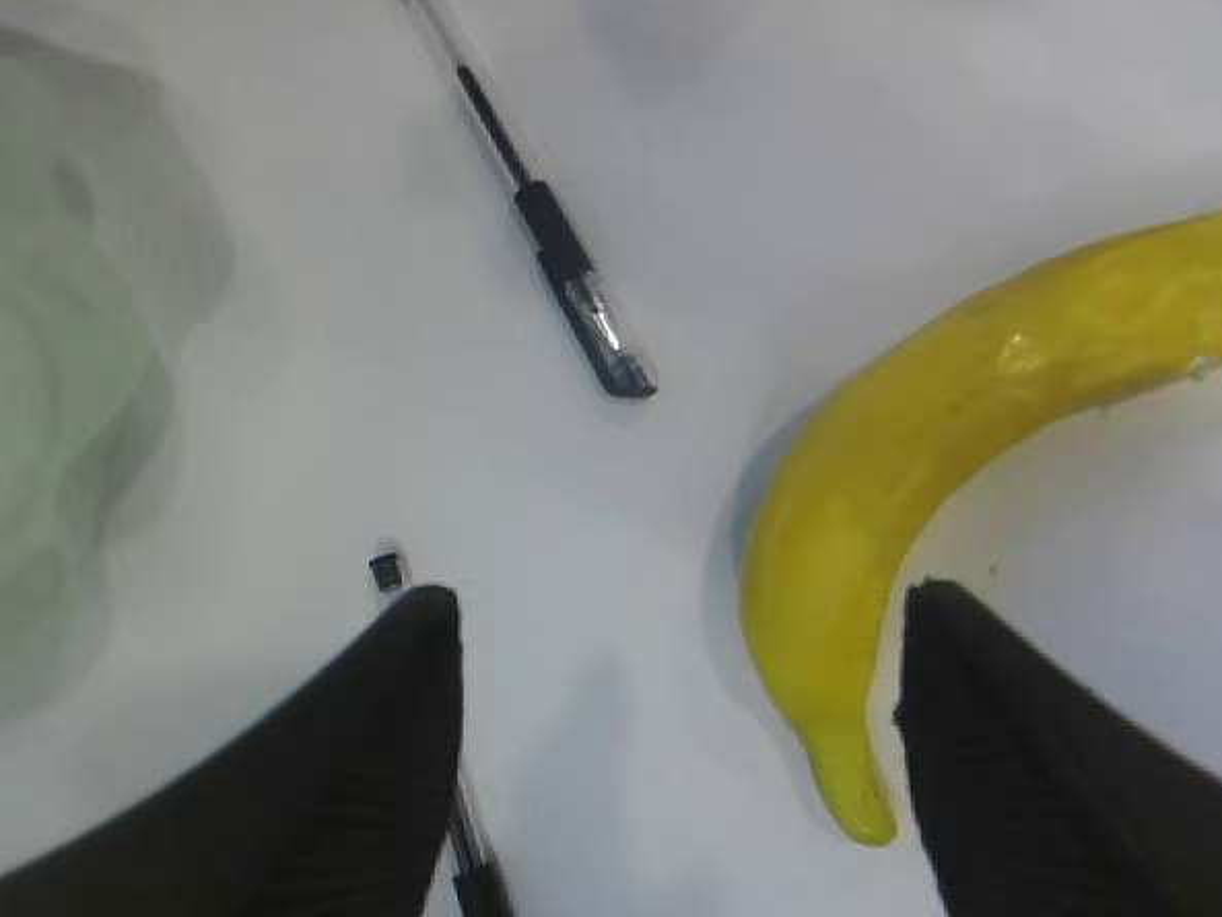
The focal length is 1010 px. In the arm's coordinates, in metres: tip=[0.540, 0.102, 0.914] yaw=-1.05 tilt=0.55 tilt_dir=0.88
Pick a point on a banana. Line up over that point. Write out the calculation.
Banana: at (1109, 320)
Where the gripper would land: (773, 598)
Offset right in the image ≈ 0.072 m
Offset up in the image ≈ 0.060 m
Image right, in the arm's axes = (cos(yaw), sin(yaw)) = (cos(-1.05), sin(-1.05)) = (0.498, -0.867)
Image up, in the arm's axes = (-sin(yaw), cos(yaw)) = (0.867, 0.498)
Move = offset right × image right + offset up × image up = 0.072 × (0.498, -0.867) + 0.060 × (0.867, 0.498) = (0.088, -0.033) m
Target = tip + move = (0.540, 0.102) + (0.088, -0.033) = (0.628, 0.069) m
Distance to move = √(0.088² + (-0.033)²) = 0.094 m
Lined up already (within 0.02 m)? 0.094 ≥ 0.02, so no
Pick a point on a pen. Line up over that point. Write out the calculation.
Pen: at (569, 273)
Where the gripper would land: (773, 598)
Offset right in the image ≈ -0.057 m
Offset up in the image ≈ 0.083 m
Image right, in the arm's axes = (cos(yaw), sin(yaw)) = (cos(-1.05), sin(-1.05)) = (0.498, -0.867)
Image up, in the arm's axes = (-sin(yaw), cos(yaw)) = (0.867, 0.498)
Move = offset right × image right + offset up × image up = -0.057 × (0.498, -0.867) + 0.083 × (0.867, 0.498) = (0.044, 0.091) m
Target = tip + move = (0.540, 0.102) + (0.044, 0.091) = (0.584, 0.193) m
Distance to move = √(0.044² + 0.091²) = 0.101 m
Lined up already (within 0.02 m)? 0.101 ≥ 0.02, so no
